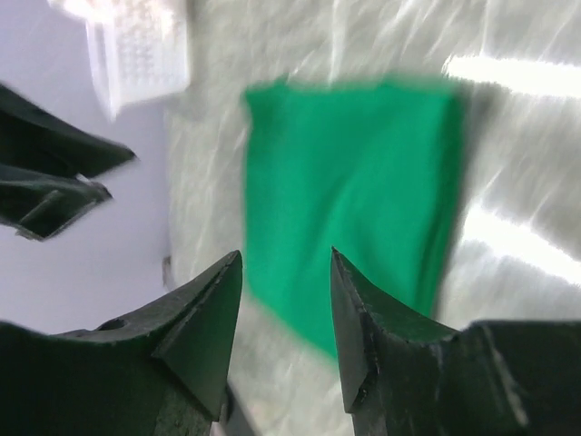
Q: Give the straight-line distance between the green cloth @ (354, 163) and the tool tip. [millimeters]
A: ~93 mm
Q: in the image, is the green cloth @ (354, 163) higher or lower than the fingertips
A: higher
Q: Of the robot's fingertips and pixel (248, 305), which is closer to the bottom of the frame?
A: pixel (248, 305)
